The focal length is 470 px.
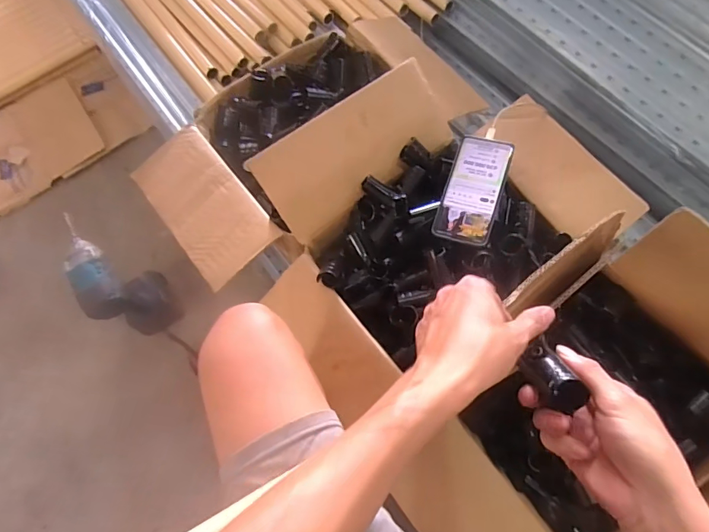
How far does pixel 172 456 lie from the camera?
81.9 cm

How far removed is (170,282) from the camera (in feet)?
3.06

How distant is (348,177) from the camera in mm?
683

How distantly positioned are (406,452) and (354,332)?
1.146 feet

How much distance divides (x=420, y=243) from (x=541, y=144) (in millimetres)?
246

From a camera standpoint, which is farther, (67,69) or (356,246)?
(67,69)

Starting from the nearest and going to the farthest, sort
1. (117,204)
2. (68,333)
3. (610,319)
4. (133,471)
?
(610,319)
(133,471)
(68,333)
(117,204)

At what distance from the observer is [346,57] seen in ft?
2.53

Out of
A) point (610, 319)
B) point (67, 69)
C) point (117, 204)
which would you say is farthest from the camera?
point (67, 69)

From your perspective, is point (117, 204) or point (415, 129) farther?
point (117, 204)

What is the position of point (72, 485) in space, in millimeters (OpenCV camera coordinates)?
(-489, 382, 834)

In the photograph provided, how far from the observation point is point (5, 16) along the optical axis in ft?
3.95

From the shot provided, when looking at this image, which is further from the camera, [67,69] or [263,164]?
[67,69]

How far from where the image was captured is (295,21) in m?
0.95

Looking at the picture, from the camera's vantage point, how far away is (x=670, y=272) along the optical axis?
1.870ft

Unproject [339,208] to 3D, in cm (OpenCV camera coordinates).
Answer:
(-2.2, -8.6, 69.1)

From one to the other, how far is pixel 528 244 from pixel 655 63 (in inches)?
17.82

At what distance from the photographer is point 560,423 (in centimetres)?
34.2

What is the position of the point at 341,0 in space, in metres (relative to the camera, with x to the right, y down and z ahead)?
(-0.027, -0.570, 1.002)

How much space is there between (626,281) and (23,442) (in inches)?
41.19

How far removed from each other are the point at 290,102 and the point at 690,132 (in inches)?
26.05

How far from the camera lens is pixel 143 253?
3.239 ft

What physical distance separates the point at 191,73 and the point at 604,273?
0.85 m
